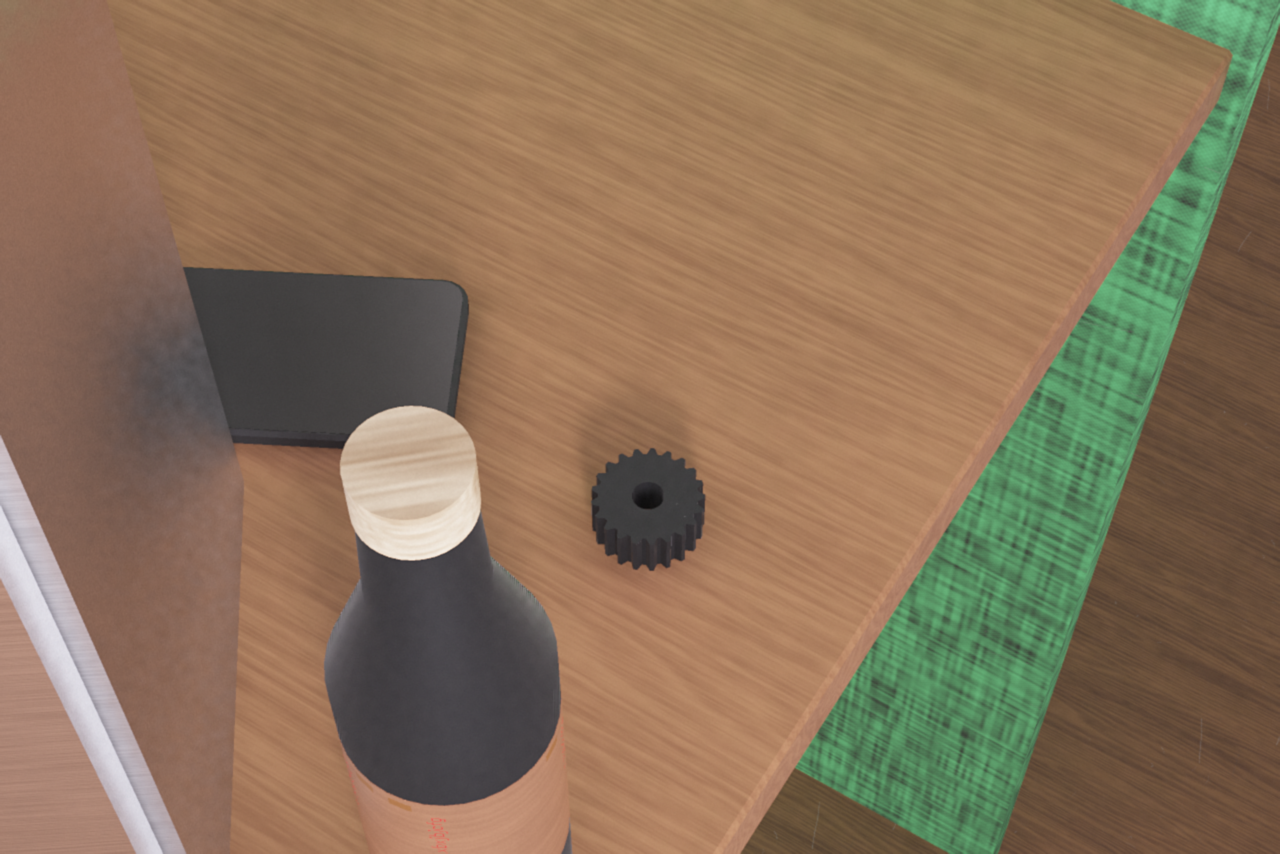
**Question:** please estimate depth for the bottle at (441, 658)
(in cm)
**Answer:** Maybe 51.8 cm.

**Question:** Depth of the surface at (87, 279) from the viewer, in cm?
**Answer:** Its depth is about 51.6 cm.

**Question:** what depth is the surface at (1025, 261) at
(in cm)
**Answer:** Around 80.4 cm.

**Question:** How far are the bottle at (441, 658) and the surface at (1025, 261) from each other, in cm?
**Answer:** They're about 36.2 cm apart.

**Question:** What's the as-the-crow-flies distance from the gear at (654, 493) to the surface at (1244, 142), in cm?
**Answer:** The distance is about 133.8 cm.

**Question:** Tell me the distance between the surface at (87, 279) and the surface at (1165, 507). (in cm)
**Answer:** About 132.3 cm apart.

